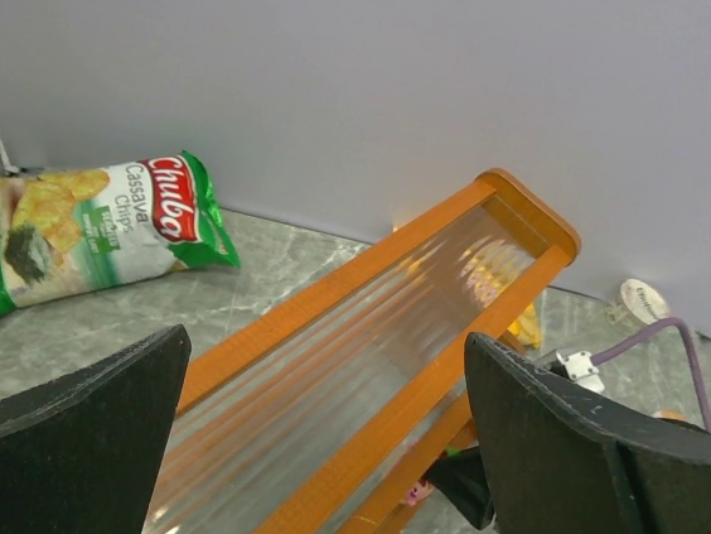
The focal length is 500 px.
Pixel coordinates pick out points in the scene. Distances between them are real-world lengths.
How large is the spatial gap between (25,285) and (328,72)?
39.6 centimetres

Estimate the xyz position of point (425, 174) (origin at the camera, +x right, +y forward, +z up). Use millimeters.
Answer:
(94, 670, 123)

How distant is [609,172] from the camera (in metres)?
0.656

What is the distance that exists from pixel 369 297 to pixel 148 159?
396mm

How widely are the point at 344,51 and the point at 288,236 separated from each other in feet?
0.902

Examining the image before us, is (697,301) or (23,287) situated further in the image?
(697,301)

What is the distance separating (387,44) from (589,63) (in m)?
0.219

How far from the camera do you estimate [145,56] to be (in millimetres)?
538

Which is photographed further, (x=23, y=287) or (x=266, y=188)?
(x=266, y=188)

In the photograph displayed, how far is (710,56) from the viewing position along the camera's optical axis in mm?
525

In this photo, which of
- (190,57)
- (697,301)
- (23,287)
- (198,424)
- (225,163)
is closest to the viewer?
(198,424)

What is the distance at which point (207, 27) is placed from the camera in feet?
1.685

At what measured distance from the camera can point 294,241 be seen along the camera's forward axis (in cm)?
71.4

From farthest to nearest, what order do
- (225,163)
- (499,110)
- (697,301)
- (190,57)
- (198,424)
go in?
(697,301) > (225,163) > (499,110) > (190,57) > (198,424)

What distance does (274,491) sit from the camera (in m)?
0.242

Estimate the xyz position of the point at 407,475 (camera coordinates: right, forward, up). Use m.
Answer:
(0.043, 0.400, -0.171)

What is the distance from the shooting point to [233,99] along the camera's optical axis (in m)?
0.581

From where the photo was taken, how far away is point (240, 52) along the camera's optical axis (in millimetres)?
535

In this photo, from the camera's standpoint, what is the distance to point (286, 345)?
291mm

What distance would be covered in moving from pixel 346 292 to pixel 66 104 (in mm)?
480

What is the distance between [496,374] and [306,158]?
56.9 cm

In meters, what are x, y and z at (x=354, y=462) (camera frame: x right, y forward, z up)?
(0.000, 0.254, -0.102)

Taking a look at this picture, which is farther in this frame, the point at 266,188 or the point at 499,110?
the point at 266,188
